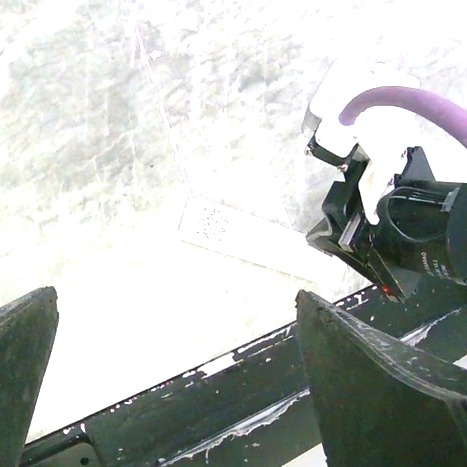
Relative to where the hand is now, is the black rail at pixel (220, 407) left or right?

right

